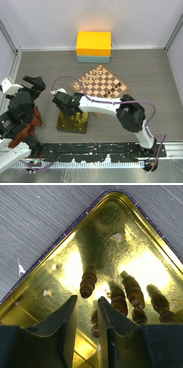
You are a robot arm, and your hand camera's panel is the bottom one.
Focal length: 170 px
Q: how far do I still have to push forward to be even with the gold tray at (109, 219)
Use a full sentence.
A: Depth-wise, along the approach, the gold tray at (109, 219) lies in front of the fingers by 0.064 metres.
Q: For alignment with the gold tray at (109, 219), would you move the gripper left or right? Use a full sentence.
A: Relative to the end effector, the gold tray at (109, 219) falls on the right.
